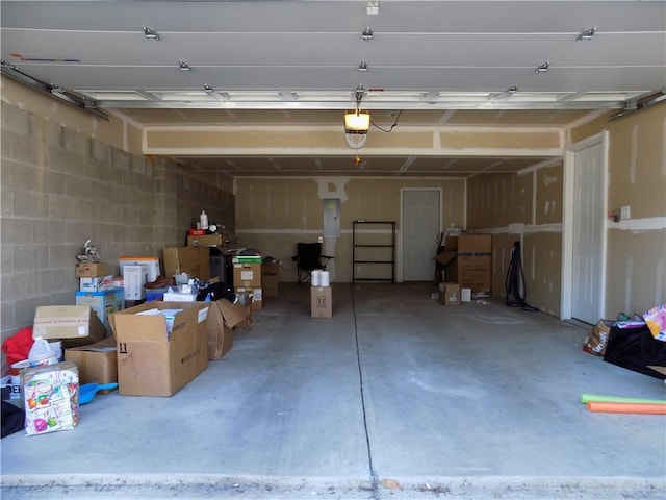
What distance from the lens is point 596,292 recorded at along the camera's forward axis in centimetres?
461

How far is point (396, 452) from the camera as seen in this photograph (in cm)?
208

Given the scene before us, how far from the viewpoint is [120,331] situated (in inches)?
107

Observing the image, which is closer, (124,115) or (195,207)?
(124,115)

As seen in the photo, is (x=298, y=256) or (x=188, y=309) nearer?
(x=188, y=309)

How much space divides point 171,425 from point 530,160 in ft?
18.3

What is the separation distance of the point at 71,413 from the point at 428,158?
5247 mm

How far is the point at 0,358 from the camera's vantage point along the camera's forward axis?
294 centimetres

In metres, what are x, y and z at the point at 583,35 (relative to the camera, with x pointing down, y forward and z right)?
(-1.33, 2.52, 1.55)

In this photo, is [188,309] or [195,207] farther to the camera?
[195,207]

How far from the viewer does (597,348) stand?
12.2ft

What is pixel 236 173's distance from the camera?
8391 mm

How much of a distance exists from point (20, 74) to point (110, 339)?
2151 millimetres

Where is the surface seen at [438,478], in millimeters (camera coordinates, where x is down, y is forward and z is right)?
(1048, 1867, 485)

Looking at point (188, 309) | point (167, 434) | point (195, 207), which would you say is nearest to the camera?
point (167, 434)

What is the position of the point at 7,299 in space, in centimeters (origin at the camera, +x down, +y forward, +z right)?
(37, 301, -241)

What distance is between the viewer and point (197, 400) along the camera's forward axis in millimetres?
2705

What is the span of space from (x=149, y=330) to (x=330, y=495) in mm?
1588

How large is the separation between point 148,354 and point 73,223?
1815 millimetres

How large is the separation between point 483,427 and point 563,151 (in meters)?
4.20

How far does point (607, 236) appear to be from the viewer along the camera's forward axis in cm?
438

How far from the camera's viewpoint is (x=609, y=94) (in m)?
3.79

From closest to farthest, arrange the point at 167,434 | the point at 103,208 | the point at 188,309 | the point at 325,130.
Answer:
the point at 167,434 < the point at 188,309 < the point at 103,208 < the point at 325,130
